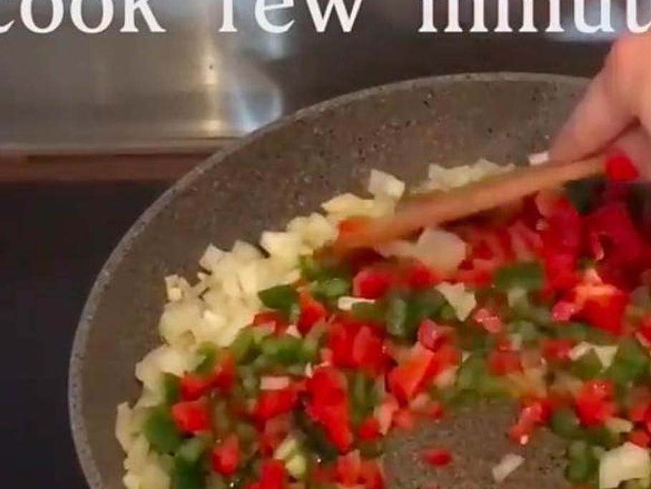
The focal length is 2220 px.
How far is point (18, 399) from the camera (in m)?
0.80
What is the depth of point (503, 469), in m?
0.78
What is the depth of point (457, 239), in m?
0.84
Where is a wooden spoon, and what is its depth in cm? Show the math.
Location: (463, 201)
Edges: (326, 249), (604, 159)
Apparent size = sqrt((604 - 326)^2 + (249 - 159)^2) = 292 px
Physical size ≈ 10.5 cm
Depth = focal length * physical size / apparent size = 2220 * 10.5 / 292 = 79.8 cm
